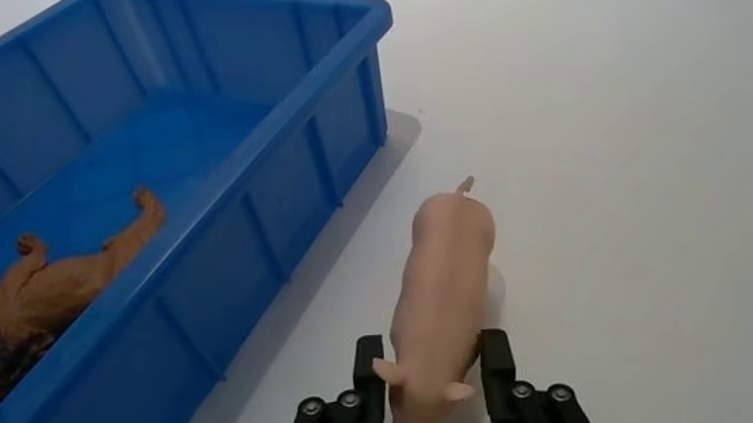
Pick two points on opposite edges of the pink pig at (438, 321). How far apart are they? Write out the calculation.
True size ≈ 2.8 cm
Edges: (395, 314), (480, 328)
Apparent size = √((480 - 395)² + (328 - 314)²) = 86 px
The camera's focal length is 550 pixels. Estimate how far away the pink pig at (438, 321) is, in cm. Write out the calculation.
Depth = focal length × true size / apparent size = 550 × 2.8 / 86 = 17.9 cm
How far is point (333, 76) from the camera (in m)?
0.219
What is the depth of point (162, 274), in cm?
15.7
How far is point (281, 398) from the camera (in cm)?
19.9
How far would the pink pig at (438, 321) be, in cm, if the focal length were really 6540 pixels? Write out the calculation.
Depth = focal length × true size / apparent size = 6540 × 2.8 / 86 = 212.9 cm
